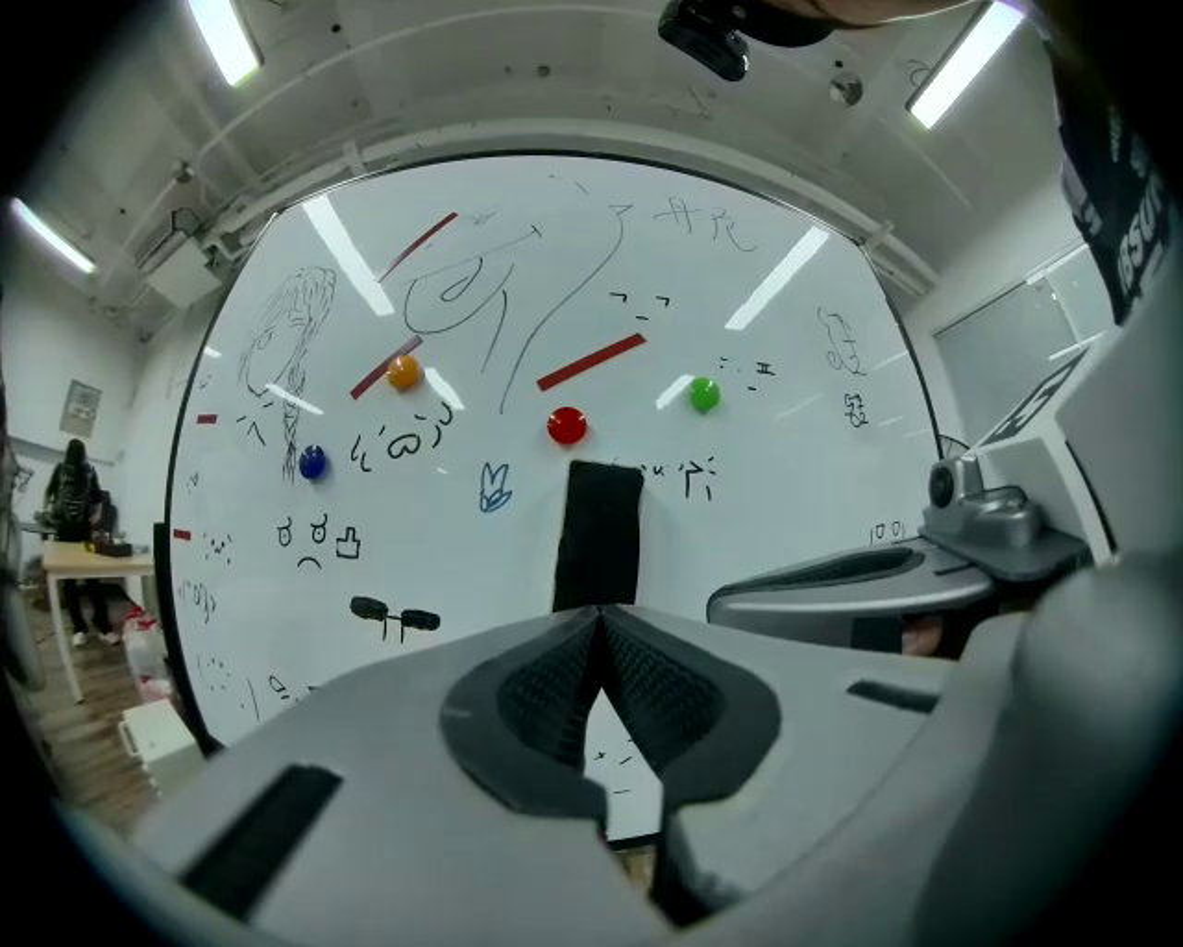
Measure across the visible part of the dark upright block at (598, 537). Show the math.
True span ≈ 5.8 cm
Edges: (561, 535), (639, 541)
Span in pixels = √((639 - 561)² + (541 - 535)²) = 78 px
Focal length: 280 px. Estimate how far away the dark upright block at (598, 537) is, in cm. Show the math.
Depth = focal length × true span / span in pixels = 280 × 5.8 / 78 = 20.8 cm
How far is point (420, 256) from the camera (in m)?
0.23
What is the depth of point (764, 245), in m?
0.30
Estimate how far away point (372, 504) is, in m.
0.19
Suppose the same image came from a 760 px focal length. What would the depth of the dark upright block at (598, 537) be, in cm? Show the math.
Depth = focal length × true span / span in pixels = 760 × 5.8 / 78 = 56.5 cm
